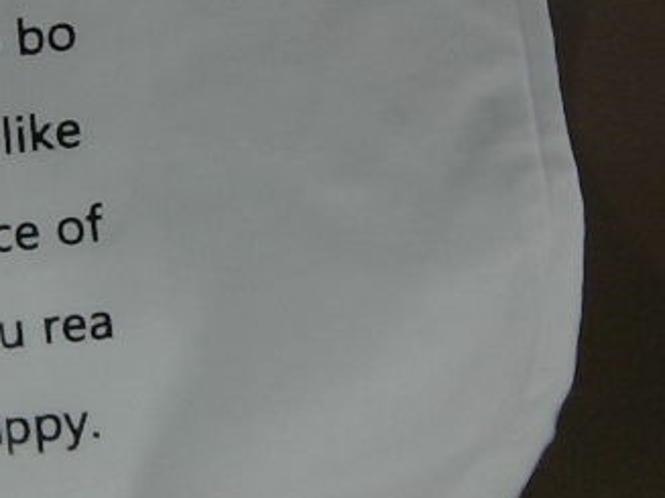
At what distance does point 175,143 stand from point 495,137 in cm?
6.9

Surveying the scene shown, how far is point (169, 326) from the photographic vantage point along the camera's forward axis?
20.7 centimetres

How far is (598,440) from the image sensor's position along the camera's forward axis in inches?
8.15

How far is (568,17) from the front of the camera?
0.20 meters

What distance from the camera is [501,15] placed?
0.650 feet

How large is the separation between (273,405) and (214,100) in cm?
6.7

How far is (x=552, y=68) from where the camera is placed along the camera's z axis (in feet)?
0.65

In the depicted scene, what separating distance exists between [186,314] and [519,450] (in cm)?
7.5

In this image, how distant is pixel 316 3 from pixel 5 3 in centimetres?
7.0

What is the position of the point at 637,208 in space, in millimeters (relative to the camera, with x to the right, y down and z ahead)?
(64, -9, 202)

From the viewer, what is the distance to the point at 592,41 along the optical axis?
0.20 m

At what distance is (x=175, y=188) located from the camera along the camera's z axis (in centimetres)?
20.4

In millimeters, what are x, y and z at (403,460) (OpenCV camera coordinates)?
(15, 44, 202)

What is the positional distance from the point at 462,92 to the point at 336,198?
35 mm

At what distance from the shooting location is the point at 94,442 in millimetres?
210

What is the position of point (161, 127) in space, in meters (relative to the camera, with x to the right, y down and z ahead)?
(-0.038, -0.027, 0.203)

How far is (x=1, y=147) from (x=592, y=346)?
13.6cm

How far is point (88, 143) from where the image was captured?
20.5 centimetres
